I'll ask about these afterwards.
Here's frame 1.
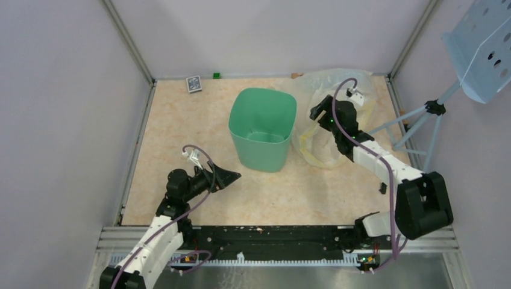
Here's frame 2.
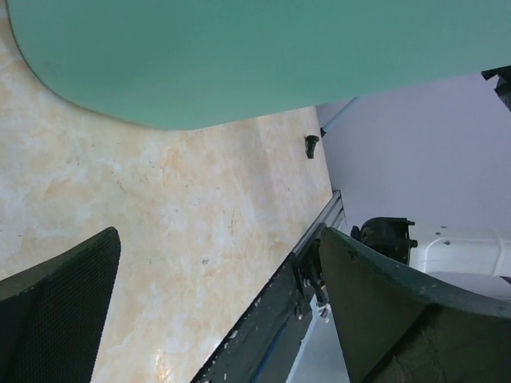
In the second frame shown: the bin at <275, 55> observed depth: 6.3 in
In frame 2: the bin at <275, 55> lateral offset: Right: 1.0 in
